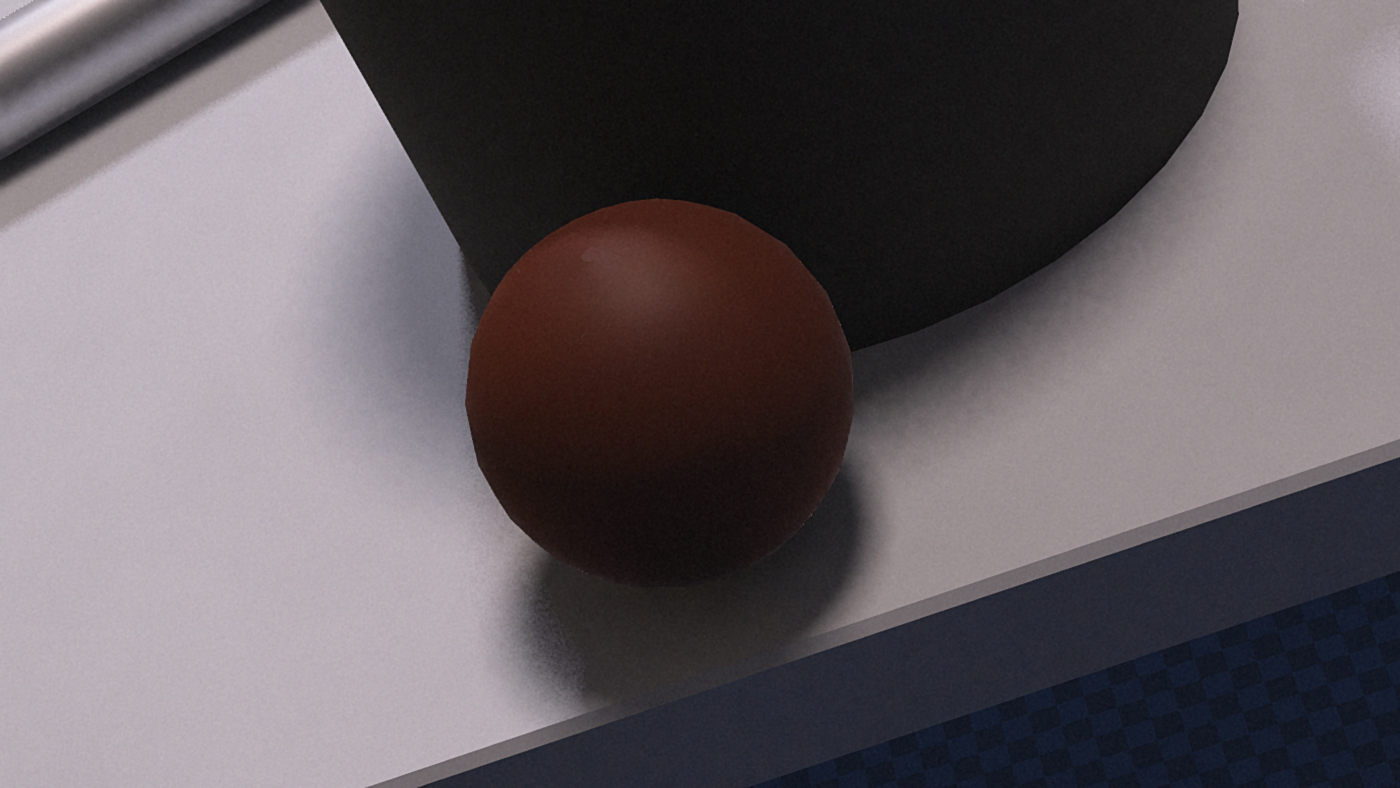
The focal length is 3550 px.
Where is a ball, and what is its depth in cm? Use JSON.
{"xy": [659, 394], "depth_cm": 57.7}
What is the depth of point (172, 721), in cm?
64.5
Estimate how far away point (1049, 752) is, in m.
1.691
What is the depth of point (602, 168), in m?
0.628
